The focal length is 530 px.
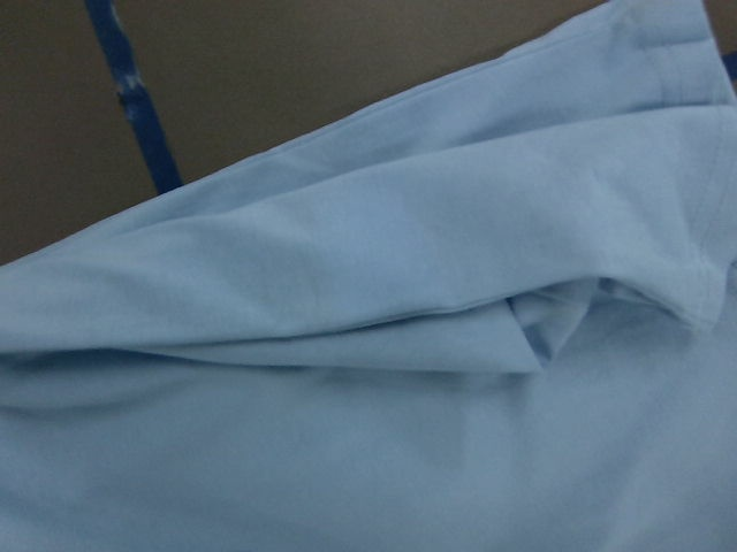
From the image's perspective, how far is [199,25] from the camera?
188mm

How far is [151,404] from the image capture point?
0.644 ft

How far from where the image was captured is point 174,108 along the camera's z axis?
19.1 centimetres

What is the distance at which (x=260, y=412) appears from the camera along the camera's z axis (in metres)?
0.197

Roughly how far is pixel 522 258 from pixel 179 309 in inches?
4.78

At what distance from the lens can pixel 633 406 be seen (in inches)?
7.83

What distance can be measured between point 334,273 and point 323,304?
12 millimetres

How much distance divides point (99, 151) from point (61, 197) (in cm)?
2.2

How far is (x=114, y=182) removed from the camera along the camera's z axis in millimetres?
192

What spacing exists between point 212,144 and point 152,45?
0.040 m

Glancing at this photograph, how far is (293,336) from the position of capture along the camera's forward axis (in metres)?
0.189

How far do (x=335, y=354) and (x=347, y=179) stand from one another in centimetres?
6.3

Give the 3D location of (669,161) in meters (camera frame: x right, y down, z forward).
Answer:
(0.108, -0.041, 0.191)

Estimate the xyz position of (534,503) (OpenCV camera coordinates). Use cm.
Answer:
(6.3, 8.7, 20.2)

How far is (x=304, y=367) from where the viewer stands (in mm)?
197

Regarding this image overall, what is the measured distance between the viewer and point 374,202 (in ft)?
0.622

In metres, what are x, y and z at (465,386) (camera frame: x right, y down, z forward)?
(0.036, 0.042, 0.199)

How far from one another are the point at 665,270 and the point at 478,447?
94 mm
